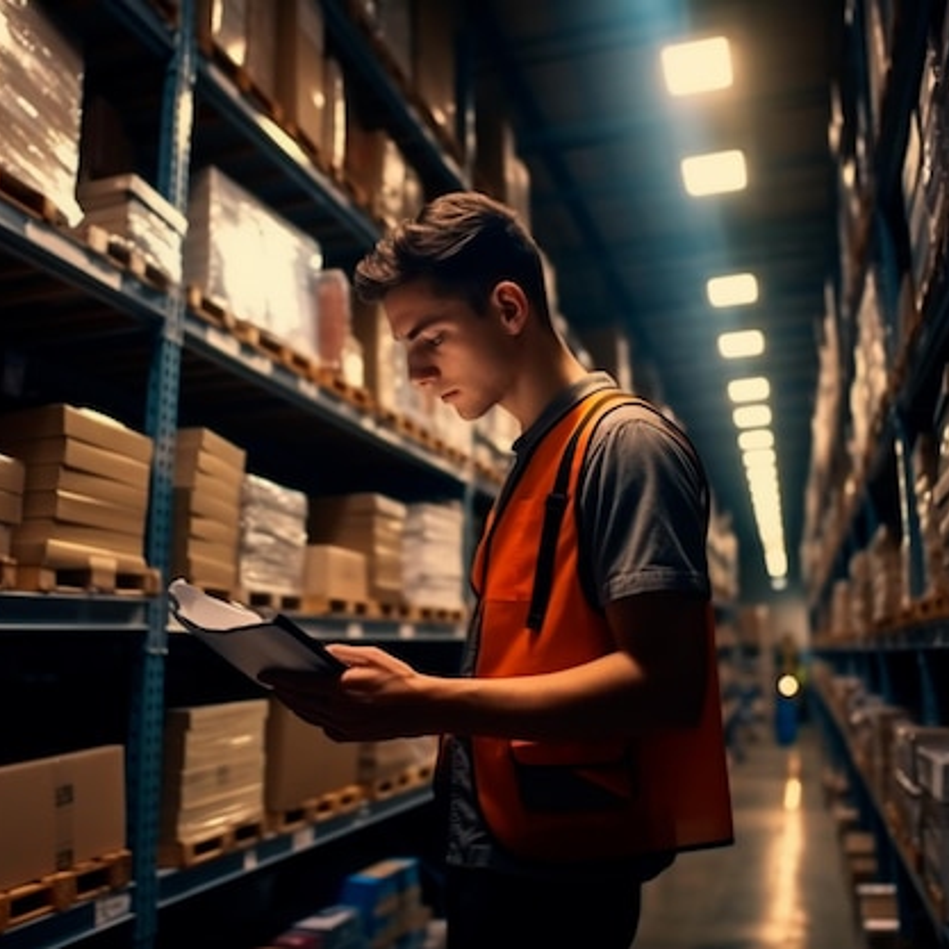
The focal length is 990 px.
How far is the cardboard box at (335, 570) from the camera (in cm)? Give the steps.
Opposite edges: (303, 574), (368, 574)
True size ≈ 27.1 cm
Apparent size = 368 - 303 = 65 px
Depth = focal length · true size / apparent size = 990 · 27.1 / 65 = 412.8 cm
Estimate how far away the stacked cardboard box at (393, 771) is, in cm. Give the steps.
Opposite edges: (358, 766), (434, 766)
True size ≈ 35.8 cm
Apparent size = 434 - 358 = 76 px
Depth = focal length · true size / apparent size = 990 · 35.8 / 76 = 466.3 cm
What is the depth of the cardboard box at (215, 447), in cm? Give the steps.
Opposite edges: (177, 433), (246, 457)
True size ≈ 24.9 cm
Apparent size = √((246 - 177)² + (457 - 433)²) = 73 px
Depth = focal length · true size / apparent size = 990 · 24.9 / 73 = 337.7 cm
